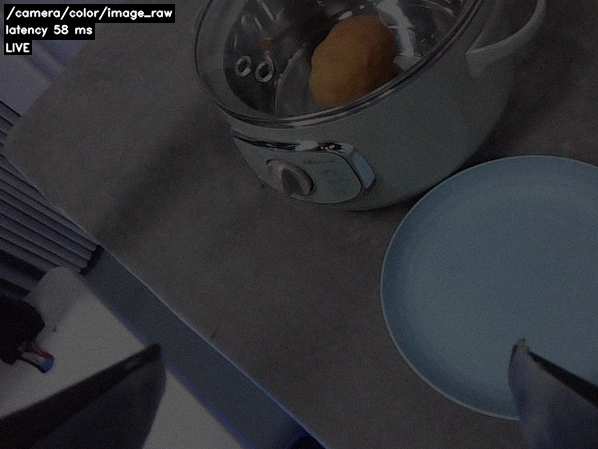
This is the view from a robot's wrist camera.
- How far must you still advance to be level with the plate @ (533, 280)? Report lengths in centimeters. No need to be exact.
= 22
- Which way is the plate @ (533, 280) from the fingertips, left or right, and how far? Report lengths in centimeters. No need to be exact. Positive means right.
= +14
